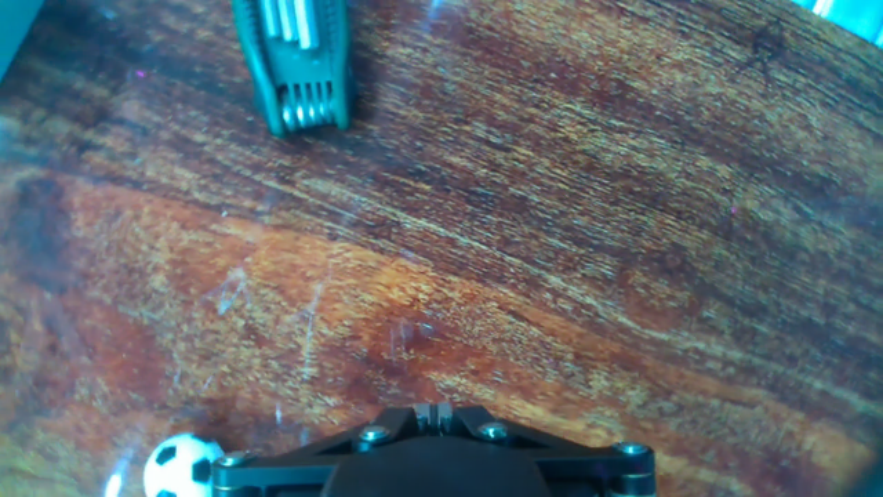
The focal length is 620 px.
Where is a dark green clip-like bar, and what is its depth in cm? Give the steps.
Position in the image: (293, 29)
Opposite edges: (249, 69), (350, 59)
Apparent size = √((350 - 249)² + (69 - 59)²) = 101 px
Physical size ≈ 4.3 cm
Distance = focal length · physical size / apparent size = 620 · 4.3 / 101 = 26.4 cm
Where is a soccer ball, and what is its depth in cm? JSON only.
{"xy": [185, 454], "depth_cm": 27.2}
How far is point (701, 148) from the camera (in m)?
0.314
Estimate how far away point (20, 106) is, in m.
0.276
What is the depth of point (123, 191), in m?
0.284
